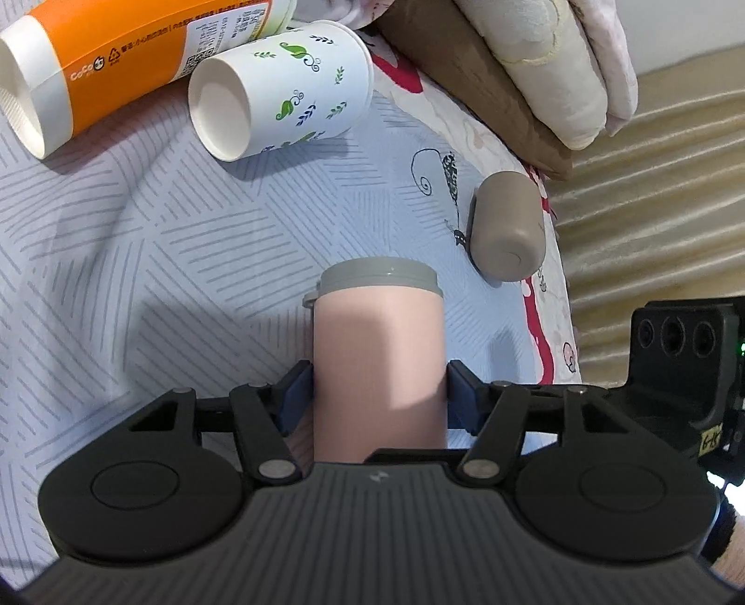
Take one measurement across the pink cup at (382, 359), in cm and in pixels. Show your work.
Actual span ≈ 5.5 cm
Edge pixels: (313, 360), (445, 359)
Span in the image = √((445 − 313)² + (360 − 359)²) = 132 px
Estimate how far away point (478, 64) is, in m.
0.408
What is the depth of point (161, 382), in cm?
11.0
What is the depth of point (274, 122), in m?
0.133
